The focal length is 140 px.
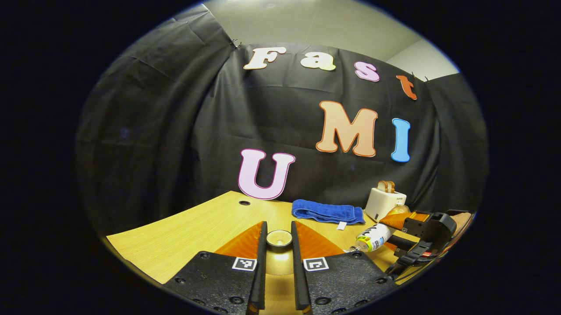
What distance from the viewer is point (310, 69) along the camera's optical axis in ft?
2.664

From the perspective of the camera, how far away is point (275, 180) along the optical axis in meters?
0.794

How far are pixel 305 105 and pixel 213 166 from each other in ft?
2.317

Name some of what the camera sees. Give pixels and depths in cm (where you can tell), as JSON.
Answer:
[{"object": "gold teacup lid", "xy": [279, 238]}, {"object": "tilted bottle", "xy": [373, 236], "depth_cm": 19.6}, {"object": "cream toaster", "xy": [385, 203], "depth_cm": 49.1}, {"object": "wooden table", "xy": [184, 232], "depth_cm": 26.7}, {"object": "folded blue towel", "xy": [328, 211], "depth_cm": 57.4}]

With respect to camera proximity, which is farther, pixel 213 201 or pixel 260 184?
pixel 260 184

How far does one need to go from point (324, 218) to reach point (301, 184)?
12.19 inches

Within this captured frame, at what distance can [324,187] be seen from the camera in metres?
0.794

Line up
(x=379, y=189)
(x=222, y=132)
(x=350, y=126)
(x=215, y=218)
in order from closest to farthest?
(x=215, y=218) → (x=379, y=189) → (x=350, y=126) → (x=222, y=132)

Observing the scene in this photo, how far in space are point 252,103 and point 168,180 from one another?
29.74 inches

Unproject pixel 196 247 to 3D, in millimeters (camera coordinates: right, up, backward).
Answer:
(-198, -235, -224)

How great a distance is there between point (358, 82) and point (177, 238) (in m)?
1.308

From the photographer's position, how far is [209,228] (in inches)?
13.17

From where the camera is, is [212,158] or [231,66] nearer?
[212,158]

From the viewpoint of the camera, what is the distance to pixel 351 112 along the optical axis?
0.749m

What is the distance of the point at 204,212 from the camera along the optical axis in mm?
430

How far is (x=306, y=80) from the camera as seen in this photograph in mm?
806

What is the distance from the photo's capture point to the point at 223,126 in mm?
848

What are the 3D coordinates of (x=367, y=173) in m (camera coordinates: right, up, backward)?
(0.542, -0.091, -0.746)
